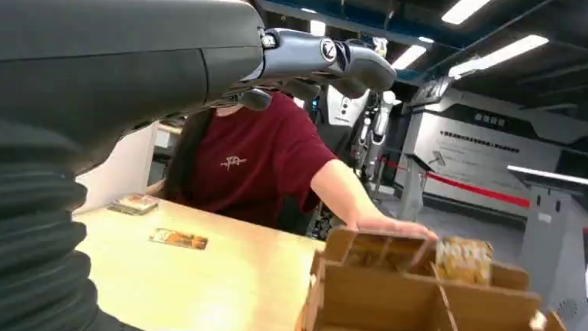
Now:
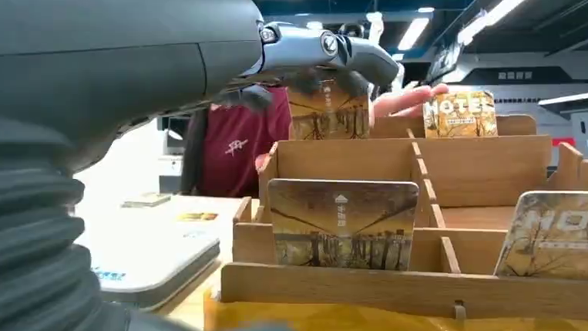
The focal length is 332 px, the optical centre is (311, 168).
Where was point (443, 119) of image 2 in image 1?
[449, 262]
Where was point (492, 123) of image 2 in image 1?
[486, 274]
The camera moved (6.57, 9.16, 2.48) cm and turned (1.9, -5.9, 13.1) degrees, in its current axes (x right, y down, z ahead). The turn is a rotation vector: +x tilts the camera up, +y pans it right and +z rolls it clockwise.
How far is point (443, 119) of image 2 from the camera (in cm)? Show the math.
Match in image 1: (449, 262)
Lens distortion: small
Corrected for the turn = (449, 262) rotated by (-1.9, 5.9, -13.1) degrees = (513, 239)
Parallax in y = 239 - 119 = 120 px
Pixels from centre = 239 - 168 = 71 px
Depth = (focal length * move down - pixels from centre * move ahead) / parallax = (332 * 9.16 - 71 * 2.48) / 120 = (3041.12 - 176.08) / 120 = 2865.04 / 120 = 23.9 cm
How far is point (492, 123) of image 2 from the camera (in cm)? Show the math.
Match in image 1: (486, 274)
Lens distortion: small
Corrected for the turn = (486, 274) rotated by (-1.9, 5.9, -13.1) degrees = (557, 244)
Parallax in y = 244 - 123 = 121 px
Pixels from centre = 244 - 168 = 76 px
Depth = (focal length * move down - pixels from centre * move ahead) / parallax = (332 * 9.16 - 76 * 2.48) / 121 = (3041.12 - 188.48) / 121 = 2852.64 / 121 = 23.6 cm
